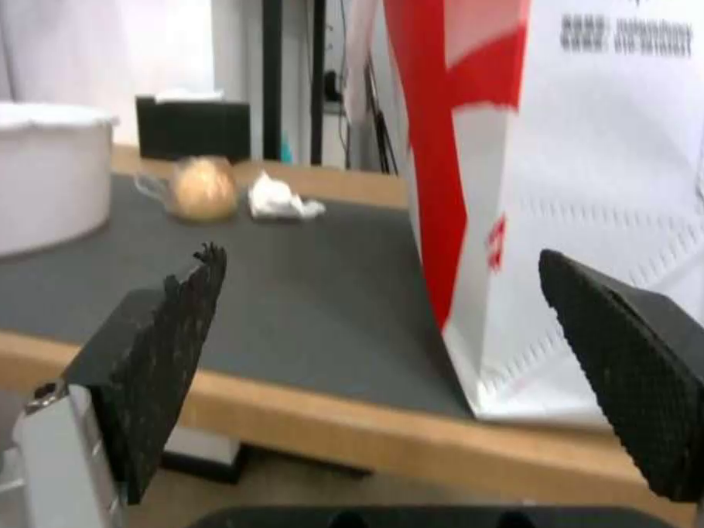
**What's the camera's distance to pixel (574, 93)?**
Roughly 18.1 cm from the viewpoint.

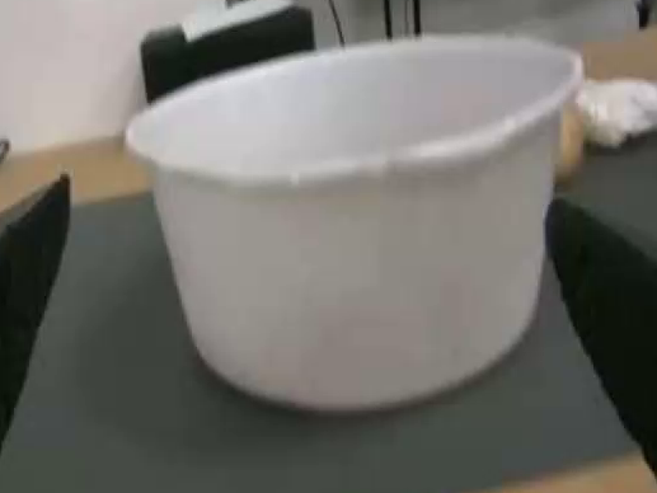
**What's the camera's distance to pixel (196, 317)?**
Roughly 29.2 cm from the viewpoint.

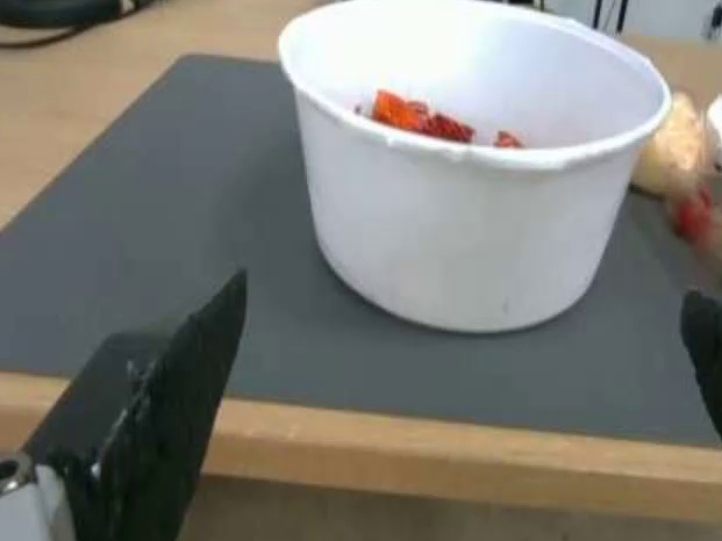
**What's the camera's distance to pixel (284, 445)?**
Roughly 27.3 cm from the viewpoint.

